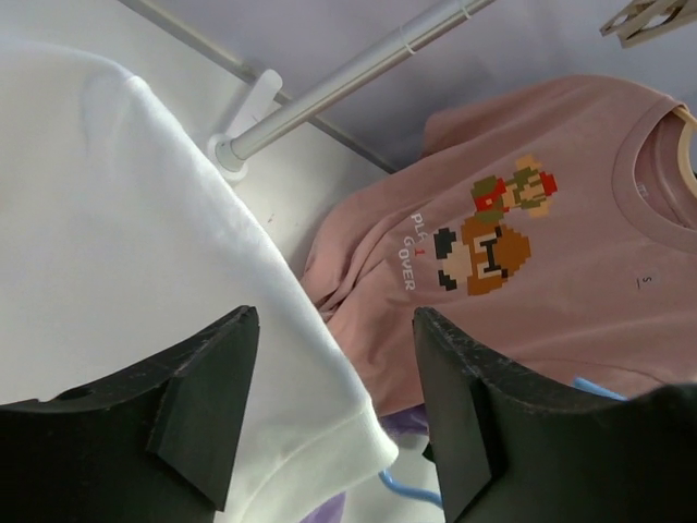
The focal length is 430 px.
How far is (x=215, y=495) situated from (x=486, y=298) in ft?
1.39

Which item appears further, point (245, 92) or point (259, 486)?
point (245, 92)

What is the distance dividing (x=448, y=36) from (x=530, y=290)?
363mm

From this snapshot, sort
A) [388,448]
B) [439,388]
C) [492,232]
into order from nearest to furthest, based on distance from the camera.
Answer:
[439,388] → [388,448] → [492,232]

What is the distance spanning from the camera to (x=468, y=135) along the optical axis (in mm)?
613

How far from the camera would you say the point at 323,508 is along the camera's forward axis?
436mm

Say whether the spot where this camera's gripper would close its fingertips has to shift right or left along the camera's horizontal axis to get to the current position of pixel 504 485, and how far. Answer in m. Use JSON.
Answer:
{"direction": "right", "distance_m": 0.030}

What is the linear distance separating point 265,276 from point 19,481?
0.13m

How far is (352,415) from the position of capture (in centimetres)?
15.7

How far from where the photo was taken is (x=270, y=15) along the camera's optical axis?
0.52m

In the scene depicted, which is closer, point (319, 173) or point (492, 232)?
point (492, 232)

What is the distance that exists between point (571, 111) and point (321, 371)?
51.4cm

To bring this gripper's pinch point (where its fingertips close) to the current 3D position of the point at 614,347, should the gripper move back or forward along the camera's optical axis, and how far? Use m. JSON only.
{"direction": "forward", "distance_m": 0.240}

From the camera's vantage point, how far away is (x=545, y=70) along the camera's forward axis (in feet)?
2.09

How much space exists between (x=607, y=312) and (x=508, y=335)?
96 mm

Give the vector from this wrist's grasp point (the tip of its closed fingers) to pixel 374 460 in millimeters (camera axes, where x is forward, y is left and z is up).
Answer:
(9, -14, -56)

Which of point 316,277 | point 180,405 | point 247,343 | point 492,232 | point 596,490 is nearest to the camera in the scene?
point 596,490

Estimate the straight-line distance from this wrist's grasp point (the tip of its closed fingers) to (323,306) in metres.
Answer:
0.32

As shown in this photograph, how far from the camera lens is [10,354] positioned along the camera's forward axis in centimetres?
24.5

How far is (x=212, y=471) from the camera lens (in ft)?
0.33

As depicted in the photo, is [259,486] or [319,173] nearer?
[259,486]

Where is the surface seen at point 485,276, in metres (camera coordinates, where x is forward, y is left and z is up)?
(0.503, -0.158, -0.010)

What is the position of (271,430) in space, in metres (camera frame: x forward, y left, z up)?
(0.166, 0.031, -0.064)

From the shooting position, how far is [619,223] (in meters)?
0.44

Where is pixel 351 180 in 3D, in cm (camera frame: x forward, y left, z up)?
(68.4, 0.0, 14.0)

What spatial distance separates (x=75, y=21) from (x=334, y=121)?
384 mm

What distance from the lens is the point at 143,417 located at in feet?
0.22
